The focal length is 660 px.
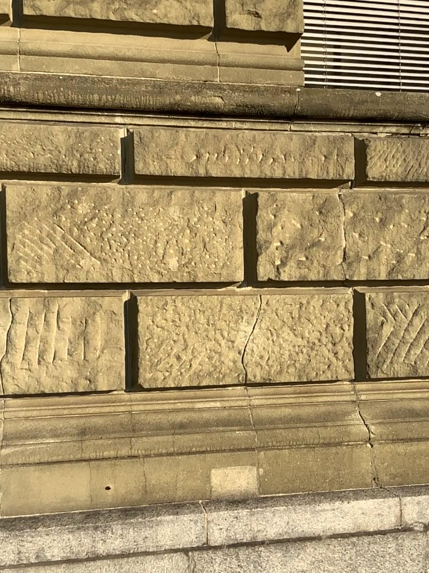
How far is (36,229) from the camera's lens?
10.1 ft

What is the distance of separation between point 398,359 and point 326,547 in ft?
3.32

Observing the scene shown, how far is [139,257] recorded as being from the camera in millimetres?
3147

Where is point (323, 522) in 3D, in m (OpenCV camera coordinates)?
(0.51, 1.10, 3.02)

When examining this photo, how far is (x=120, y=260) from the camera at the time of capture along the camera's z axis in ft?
10.3

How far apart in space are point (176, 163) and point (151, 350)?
2.96ft

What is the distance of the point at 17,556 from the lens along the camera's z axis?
9.13 ft

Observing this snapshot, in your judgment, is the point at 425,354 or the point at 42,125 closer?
the point at 42,125

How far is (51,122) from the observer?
3125mm

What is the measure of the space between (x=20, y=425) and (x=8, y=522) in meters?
0.43

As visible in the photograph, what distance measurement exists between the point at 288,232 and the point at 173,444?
46.3 inches

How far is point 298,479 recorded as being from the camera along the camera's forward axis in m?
3.17

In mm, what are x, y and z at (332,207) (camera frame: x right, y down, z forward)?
(595, -398, 3344)

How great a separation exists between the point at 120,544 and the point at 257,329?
1182 millimetres

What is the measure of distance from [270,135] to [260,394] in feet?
4.21

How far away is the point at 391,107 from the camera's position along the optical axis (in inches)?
134

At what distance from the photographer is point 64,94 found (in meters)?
3.20

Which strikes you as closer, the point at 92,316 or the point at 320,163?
the point at 92,316

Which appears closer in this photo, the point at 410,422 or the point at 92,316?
the point at 92,316

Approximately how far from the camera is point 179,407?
3.20 meters

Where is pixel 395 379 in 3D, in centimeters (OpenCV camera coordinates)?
(94, 48, 340)
